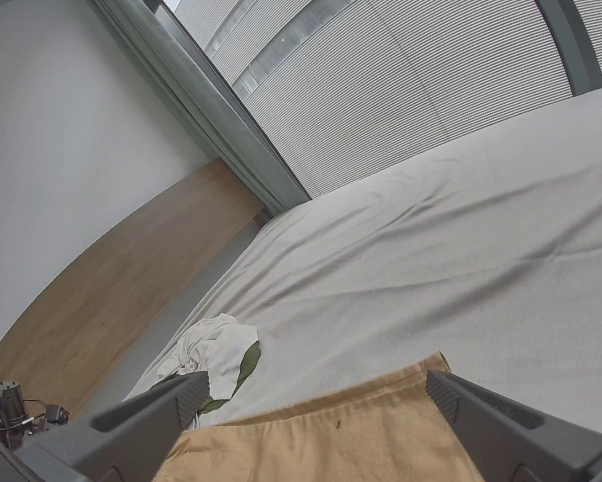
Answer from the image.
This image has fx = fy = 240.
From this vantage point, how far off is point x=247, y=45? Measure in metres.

0.972 metres.

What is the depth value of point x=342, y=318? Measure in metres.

0.360 metres.

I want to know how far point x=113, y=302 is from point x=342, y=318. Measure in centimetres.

89.9 centimetres.

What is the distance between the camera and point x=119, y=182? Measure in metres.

0.928 metres.

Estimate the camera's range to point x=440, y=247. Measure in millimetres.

336 millimetres.

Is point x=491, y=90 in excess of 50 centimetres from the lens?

Yes.

